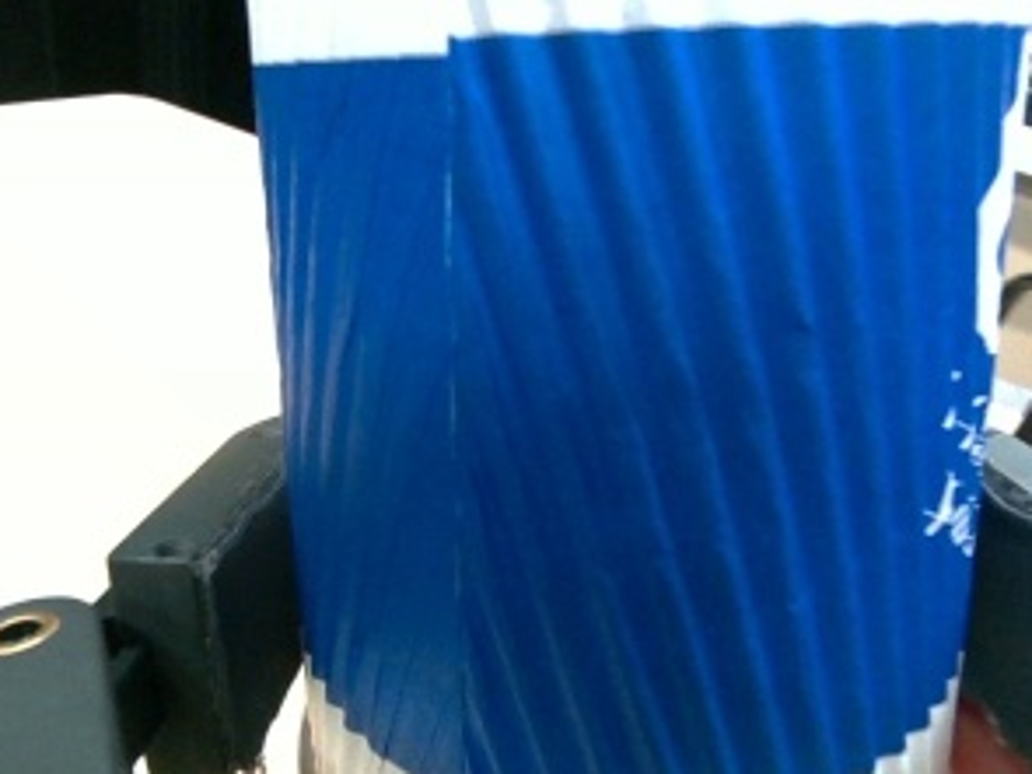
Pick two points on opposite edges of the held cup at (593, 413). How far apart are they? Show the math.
Actual size ≈ 5.5 cm
Opposite edges: (285, 413), (981, 413)
Size in pixels = 981 - 285 = 696 px
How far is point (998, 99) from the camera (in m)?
0.050
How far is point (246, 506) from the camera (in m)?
0.073
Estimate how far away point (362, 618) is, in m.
0.061
